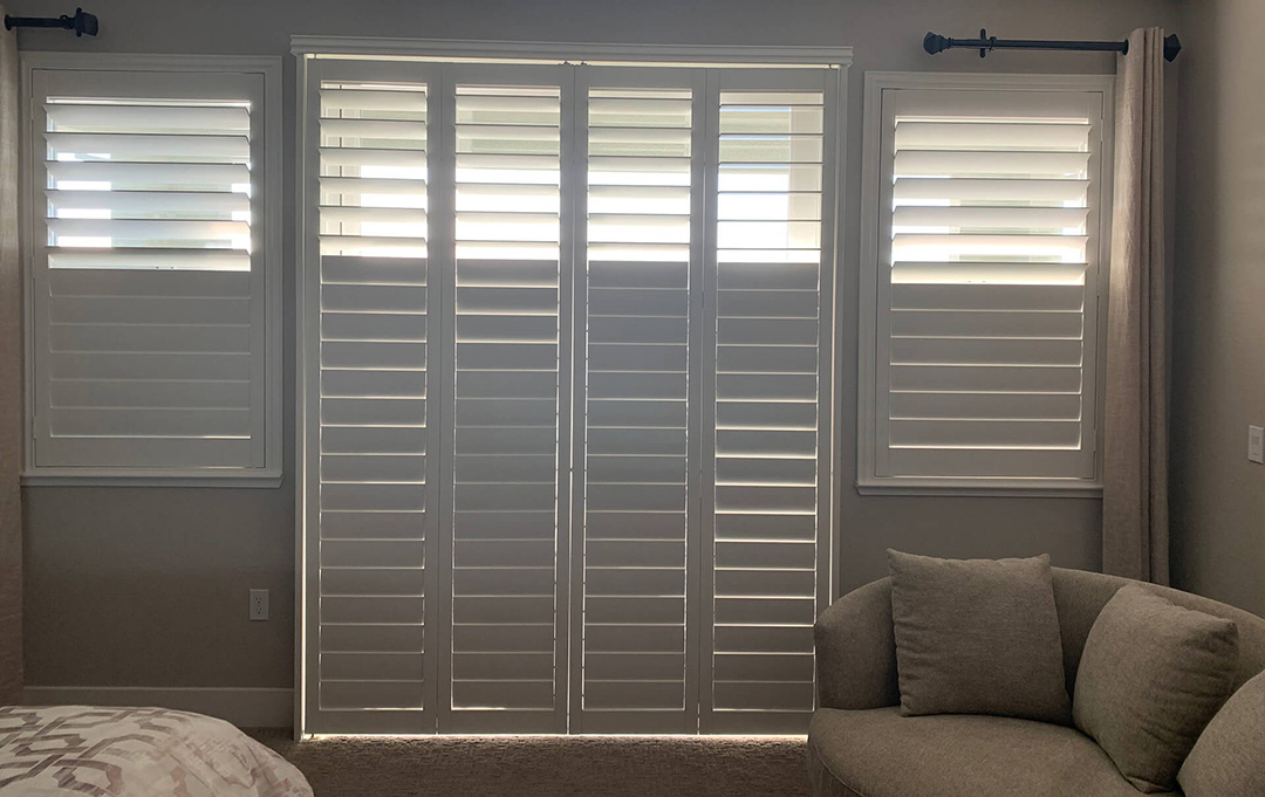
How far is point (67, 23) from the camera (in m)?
2.840
